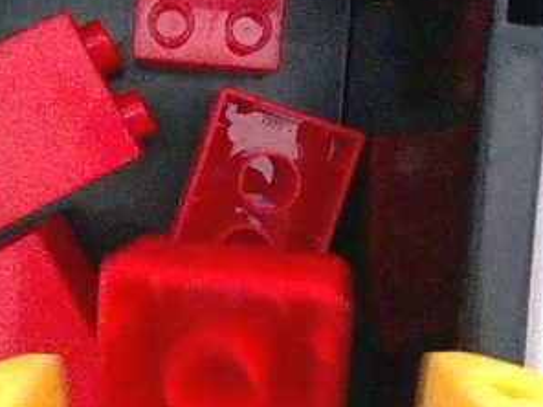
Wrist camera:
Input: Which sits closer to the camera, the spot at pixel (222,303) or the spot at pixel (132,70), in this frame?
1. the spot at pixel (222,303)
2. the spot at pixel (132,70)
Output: 1.
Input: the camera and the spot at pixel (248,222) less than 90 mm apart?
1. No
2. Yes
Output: 1.
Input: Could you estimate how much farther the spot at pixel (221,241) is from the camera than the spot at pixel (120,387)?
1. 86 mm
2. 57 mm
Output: 2.
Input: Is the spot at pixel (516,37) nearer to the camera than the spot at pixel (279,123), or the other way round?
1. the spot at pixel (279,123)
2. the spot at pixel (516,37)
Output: 2.
